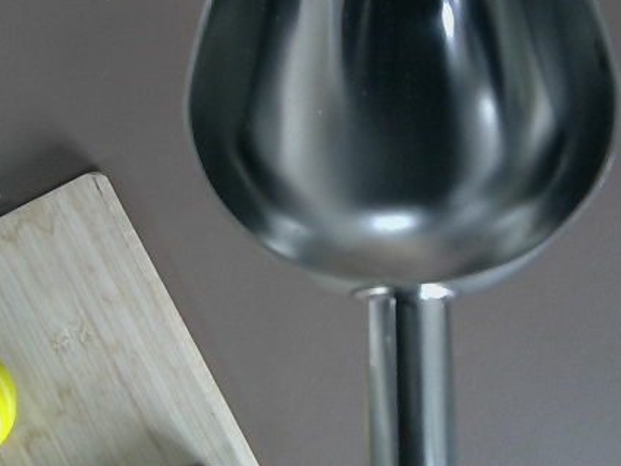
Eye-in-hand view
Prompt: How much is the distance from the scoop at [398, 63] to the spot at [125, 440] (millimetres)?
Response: 291 mm

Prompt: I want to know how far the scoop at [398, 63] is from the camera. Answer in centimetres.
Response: 13.5 cm

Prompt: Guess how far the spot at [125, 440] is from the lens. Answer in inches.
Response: 14.2 in

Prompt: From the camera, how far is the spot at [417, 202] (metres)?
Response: 0.129 m

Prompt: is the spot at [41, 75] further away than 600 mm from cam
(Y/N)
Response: N

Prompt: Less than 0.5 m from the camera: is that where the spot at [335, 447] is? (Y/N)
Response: Y

